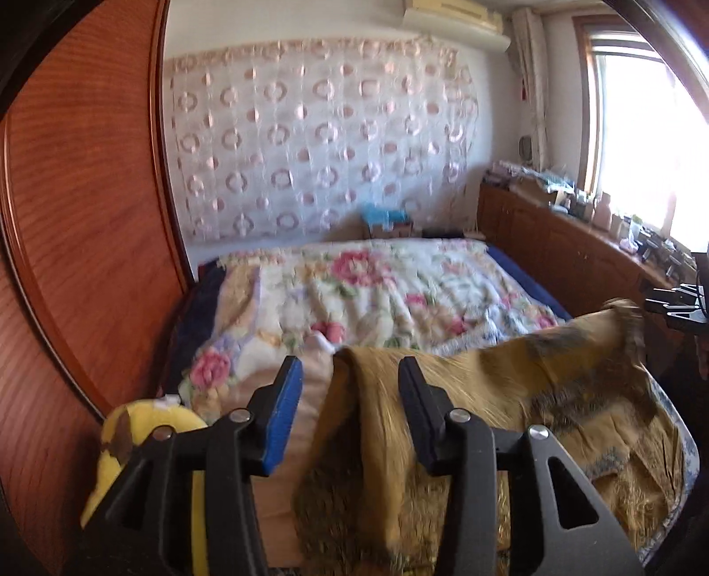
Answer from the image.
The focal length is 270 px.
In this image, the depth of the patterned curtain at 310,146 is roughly 163 cm.
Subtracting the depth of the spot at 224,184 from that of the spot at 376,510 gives -155 cm.
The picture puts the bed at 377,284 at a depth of 104 cm.
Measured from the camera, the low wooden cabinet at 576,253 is 116 cm away.
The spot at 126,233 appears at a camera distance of 58 cm.
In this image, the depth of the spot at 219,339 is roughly 67 cm.
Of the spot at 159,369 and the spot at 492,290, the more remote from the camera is the spot at 492,290.
